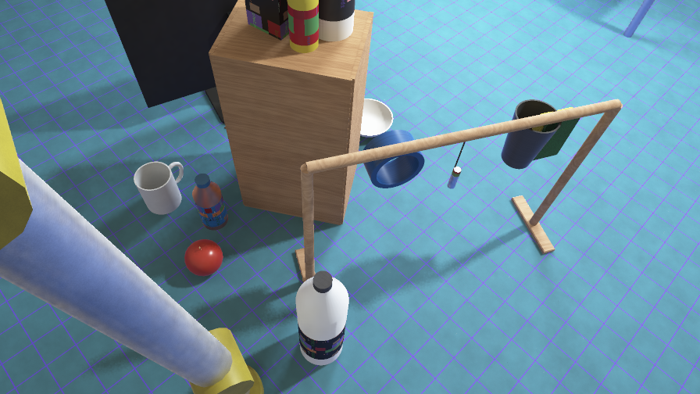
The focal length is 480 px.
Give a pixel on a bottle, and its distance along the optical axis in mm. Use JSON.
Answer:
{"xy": [322, 317], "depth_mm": 767}

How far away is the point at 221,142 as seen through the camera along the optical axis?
1.273m

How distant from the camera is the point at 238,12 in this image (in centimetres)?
85.9

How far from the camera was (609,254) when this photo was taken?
114.8cm

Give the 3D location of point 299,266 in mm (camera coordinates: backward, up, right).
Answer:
(-1074, -154, -112)

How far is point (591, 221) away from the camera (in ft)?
3.930

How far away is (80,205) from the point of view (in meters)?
1.141

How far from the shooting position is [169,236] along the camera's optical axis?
43.66 inches

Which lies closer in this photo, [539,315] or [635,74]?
[539,315]

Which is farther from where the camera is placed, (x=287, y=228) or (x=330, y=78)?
(x=287, y=228)

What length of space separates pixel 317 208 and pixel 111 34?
0.928 m

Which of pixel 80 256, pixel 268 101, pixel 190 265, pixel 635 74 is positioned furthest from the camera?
pixel 635 74

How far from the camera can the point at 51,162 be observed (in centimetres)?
120.7

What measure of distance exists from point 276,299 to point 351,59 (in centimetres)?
53.2

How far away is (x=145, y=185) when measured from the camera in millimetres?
1135

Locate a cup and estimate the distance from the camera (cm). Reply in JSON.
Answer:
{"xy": [526, 139], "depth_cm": 83.2}

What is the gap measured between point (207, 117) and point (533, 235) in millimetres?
899

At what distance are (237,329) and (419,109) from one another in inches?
30.75

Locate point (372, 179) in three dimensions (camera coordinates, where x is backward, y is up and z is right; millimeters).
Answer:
(-804, 29, 37)
